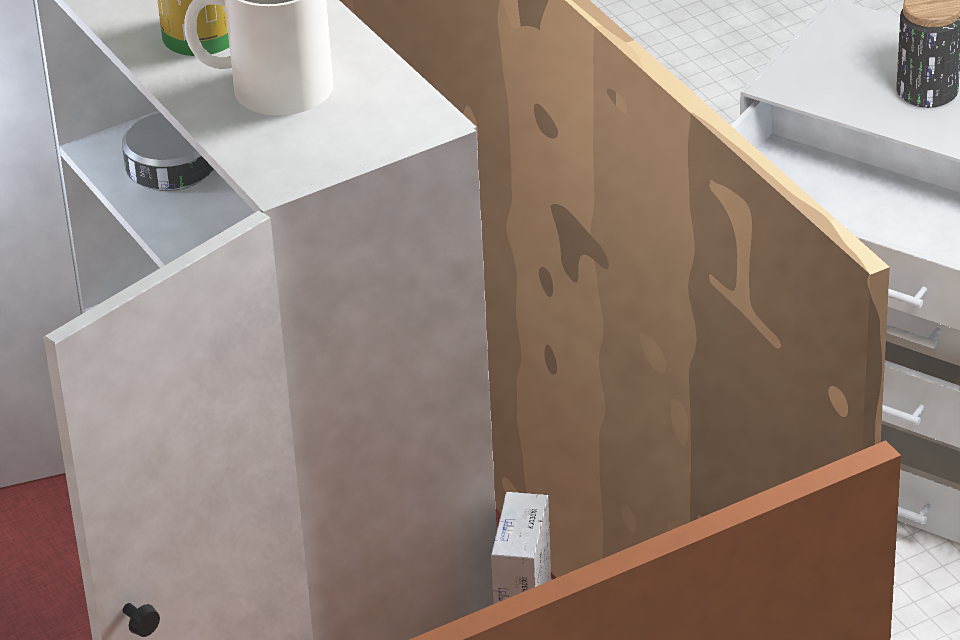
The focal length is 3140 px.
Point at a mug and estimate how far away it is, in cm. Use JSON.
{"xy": [272, 52], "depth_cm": 258.3}
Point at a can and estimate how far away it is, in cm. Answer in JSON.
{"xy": [161, 156], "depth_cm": 286.0}
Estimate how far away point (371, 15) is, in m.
3.518
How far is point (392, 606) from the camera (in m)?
2.848
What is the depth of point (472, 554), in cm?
286.8
